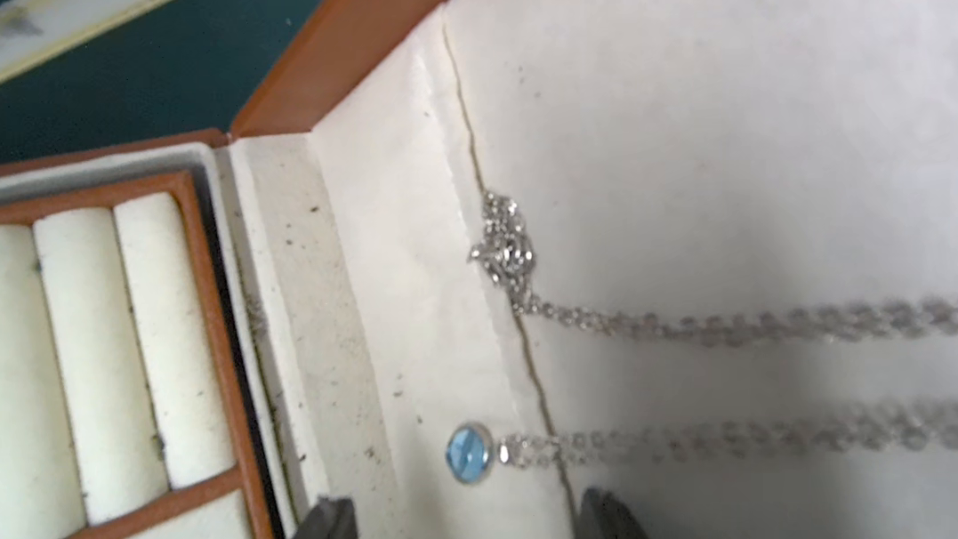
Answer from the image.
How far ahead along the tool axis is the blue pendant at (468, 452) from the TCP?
0.7 in
